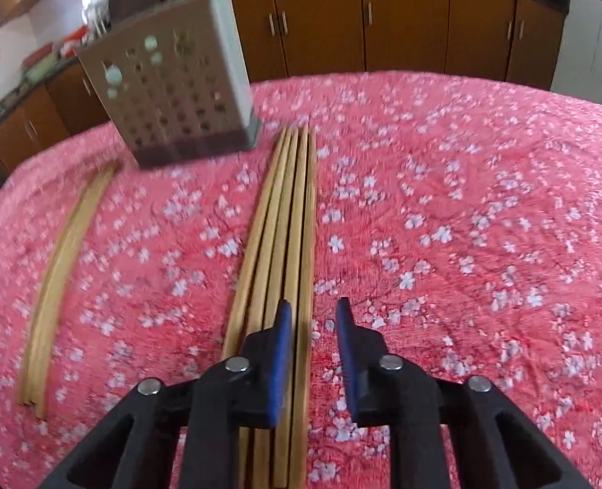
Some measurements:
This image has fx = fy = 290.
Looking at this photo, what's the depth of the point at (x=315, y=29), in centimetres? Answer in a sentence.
That's 104.9 cm.
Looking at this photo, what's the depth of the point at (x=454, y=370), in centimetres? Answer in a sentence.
That's 11.6 cm.
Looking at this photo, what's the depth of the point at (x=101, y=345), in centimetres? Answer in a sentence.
That's 14.8 cm.
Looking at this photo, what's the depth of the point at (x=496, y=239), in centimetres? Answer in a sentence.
That's 15.3 cm.
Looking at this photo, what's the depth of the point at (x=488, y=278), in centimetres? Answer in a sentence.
That's 13.8 cm.
